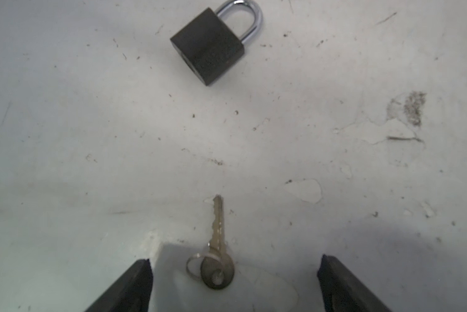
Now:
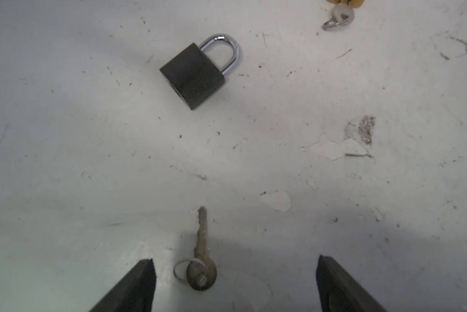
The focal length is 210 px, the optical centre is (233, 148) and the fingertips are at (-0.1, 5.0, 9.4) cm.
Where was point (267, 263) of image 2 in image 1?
[293, 261]
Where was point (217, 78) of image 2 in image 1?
[236, 48]
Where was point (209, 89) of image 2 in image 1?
[226, 60]
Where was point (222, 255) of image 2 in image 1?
[240, 251]
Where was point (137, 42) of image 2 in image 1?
[146, 11]
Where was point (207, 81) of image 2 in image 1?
[225, 51]
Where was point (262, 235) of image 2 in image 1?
[287, 229]
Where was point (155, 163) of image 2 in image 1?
[165, 145]
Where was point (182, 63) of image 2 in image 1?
[196, 31]
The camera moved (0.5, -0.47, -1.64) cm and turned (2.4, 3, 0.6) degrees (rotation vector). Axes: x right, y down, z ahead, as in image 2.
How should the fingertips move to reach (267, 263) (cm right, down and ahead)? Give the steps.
Same point in image 1: (293, 261)
Lens distortion: small
With the camera's turn undone = (293, 261) rotated by (-2.4, -3, -0.6) degrees = (284, 270)
Shift in x = 284 - 267 = 17 px
Pixels from centre = 284 - 233 = 51 px
Depth = (focal length · move right - pixels from centre · move ahead) / shift = (210 · 0.5 - 51 · (-1.64)) / 17 = (105 - (-83.64)) / 17 = 188.64 / 17 = 11.1 cm
Right of the camera ≈ 1.8 cm
Down from the camera ≈ 5.6 cm
From the fingertips = (right, down, depth) - fingertips = (1.8, 5.6, 11.1) - (-0.1, 5.0, 9.4) = (1.9, 0.6, 1.7) cm
Between the fingers? maybe
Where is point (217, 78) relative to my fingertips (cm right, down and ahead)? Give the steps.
Same point in image 1: (236, 48)
Lens distortion: small
With the camera's turn undone = (236, 48) rotated by (-2.4, -3, -0.6) degrees = (224, 59)
Shift in y = 59 - 78 = -19 px
Pixels from centre = 59 - 148 = -89 px
Depth = (focal length · move down - pixels from centre · move ahead) / shift = (210 · (-0.47) - (-89) · (-1.64)) / (-19) = (-98.7 - 145.96) / (-19) = -244.66 / (-19) = 12.9 cm
Right of the camera ≈ -1.0 cm
Down from the camera ≈ -4.0 cm
From the fingertips = (right, down, depth) - fingertips = (-1.0, -4.0, 12.9) - (-0.1, 5.0, 9.4) = (-0.9, -9.0, 3.5) cm
Between the fingers? no
